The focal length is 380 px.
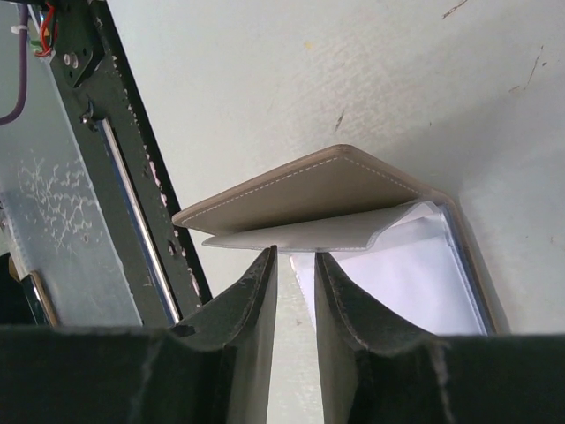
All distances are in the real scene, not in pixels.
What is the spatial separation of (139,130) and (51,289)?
40.5 cm

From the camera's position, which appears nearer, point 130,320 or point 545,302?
point 545,302

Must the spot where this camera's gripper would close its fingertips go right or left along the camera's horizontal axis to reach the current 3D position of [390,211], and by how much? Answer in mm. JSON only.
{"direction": "right", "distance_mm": 39}

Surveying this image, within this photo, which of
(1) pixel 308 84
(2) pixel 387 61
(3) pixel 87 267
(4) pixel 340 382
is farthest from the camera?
(3) pixel 87 267

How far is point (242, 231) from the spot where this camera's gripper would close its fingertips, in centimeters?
3.7

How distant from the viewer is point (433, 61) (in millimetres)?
158

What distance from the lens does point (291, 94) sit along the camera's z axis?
21.2cm

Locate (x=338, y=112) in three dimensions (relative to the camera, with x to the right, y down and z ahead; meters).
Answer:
(0.029, -0.051, 0.195)

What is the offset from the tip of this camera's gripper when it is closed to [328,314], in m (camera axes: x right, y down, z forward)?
(0.006, 0.008, -0.059)

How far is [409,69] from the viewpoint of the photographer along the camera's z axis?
16.6 cm

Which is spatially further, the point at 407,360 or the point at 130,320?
the point at 130,320

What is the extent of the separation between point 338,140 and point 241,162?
3.07 inches

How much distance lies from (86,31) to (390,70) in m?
0.278

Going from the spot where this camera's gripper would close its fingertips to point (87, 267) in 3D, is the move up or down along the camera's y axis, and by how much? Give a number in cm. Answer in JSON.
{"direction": "down", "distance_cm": 5.0}

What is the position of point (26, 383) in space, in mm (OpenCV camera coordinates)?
(-21, 14, 31)

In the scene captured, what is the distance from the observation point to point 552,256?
0.146 metres

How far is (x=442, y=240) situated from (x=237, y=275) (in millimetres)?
158

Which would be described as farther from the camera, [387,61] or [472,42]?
[387,61]

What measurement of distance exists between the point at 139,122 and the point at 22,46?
21.4 cm

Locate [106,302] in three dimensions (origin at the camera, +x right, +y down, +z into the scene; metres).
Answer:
(-0.208, 0.107, 0.458)

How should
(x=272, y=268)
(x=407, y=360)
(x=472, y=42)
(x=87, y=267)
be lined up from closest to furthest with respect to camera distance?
1. (x=407, y=360)
2. (x=272, y=268)
3. (x=472, y=42)
4. (x=87, y=267)

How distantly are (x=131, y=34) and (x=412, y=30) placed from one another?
0.233 meters

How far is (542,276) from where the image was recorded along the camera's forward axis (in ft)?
0.491

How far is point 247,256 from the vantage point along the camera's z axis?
0.272m

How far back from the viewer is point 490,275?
16.3 cm

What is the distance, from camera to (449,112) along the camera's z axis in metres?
0.159

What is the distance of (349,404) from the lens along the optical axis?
0.058 metres
